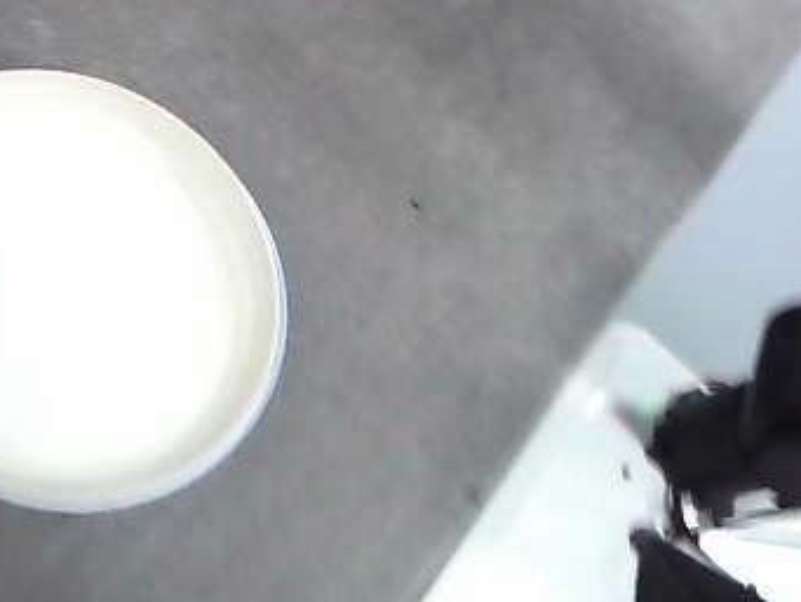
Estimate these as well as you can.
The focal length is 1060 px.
From the wrist camera view, how far is the white plate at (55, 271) from the fingertips? The distance from the fingertips to the white plate is 385 millimeters.
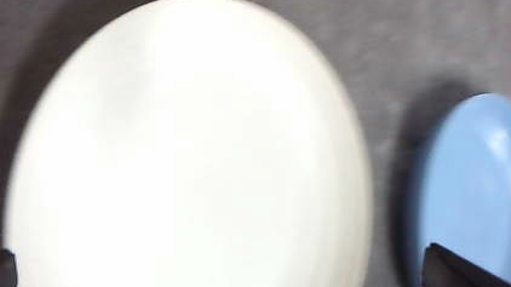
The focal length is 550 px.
From the wrist camera view, how far is the blue plate at (481, 201) from the fingertips? The distance from the fingertips to the blue plate at (481, 201) is 372 millimeters.
